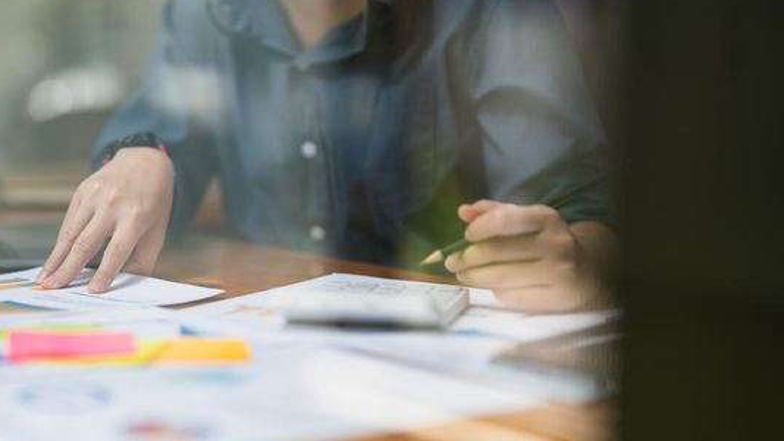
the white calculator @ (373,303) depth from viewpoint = 947 mm.
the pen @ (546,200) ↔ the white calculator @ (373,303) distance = 212 mm.
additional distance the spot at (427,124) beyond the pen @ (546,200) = 316 mm.
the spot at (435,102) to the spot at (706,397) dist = 774 mm.
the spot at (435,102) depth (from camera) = 1405 mm.
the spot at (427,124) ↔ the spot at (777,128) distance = 773 mm.
